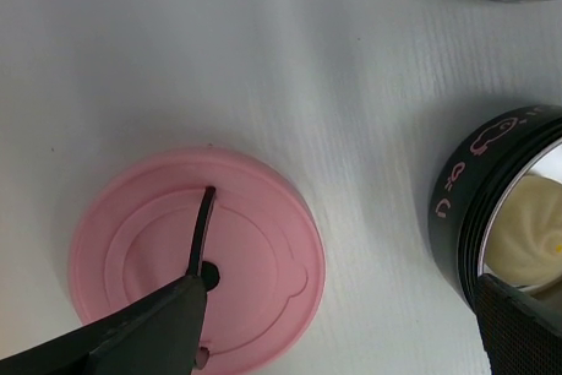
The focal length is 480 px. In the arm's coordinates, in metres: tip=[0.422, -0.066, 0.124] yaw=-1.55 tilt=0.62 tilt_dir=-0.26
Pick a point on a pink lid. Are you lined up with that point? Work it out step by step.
Pink lid: pixel (134, 235)
Spot straight below the gripper: (302, 214)
Offset right in the picture ≈ -0.078 m
Offset up in the picture ≈ -0.005 m
Picture right, in the arm's axes = (cos(yaw), sin(yaw)) = (cos(-1.55), sin(-1.55)) = (0.021, -1.000)
Picture up, in the arm's axes = (-sin(yaw), cos(yaw)) = (1.000, 0.021)
Move = offset right × picture right + offset up × picture up = -0.078 × (0.021, -1.000) + (-0.005) × (1.000, 0.021) = (-0.007, 0.078) m
Goal = tip + move = (0.422, -0.066) + (-0.007, 0.078) = (0.415, 0.012) m
Length of the move = √((-0.007)² + 0.078²) = 0.078 m
Lined up (within 0.02 m)? 0.078 ≥ 0.02, so no
